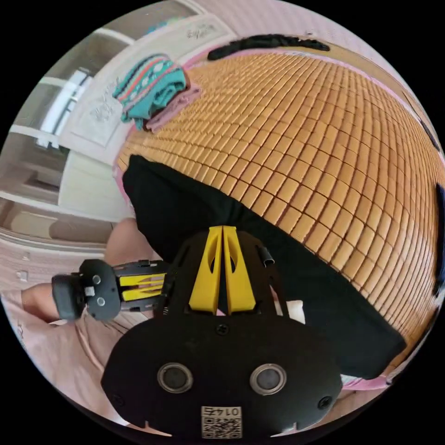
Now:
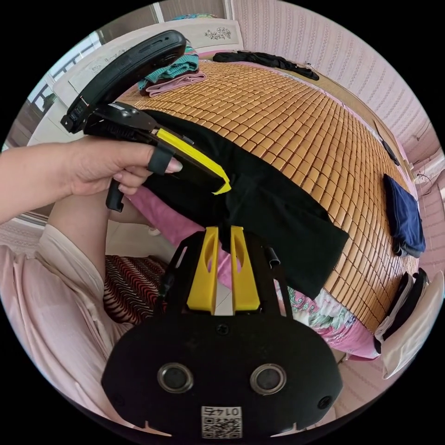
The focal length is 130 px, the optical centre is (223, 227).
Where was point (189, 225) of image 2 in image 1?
hidden
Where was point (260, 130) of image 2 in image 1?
[277, 165]
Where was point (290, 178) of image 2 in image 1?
[319, 247]
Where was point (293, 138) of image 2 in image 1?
[327, 166]
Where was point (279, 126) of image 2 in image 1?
[305, 147]
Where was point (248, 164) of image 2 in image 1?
[262, 235]
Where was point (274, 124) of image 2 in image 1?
[296, 147]
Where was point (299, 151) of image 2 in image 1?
[336, 191]
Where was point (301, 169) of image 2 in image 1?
[337, 228]
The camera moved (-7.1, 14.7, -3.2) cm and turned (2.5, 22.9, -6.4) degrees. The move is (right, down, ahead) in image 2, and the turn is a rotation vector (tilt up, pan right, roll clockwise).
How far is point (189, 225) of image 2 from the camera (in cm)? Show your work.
Match in image 1: hidden, so can't triangulate
Estimated depth ~ 23.0 cm
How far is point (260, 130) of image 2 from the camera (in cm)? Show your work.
Match in image 1: (277, 165)
Lens distortion: too large to triangulate
Estimated depth ~ 25.8 cm
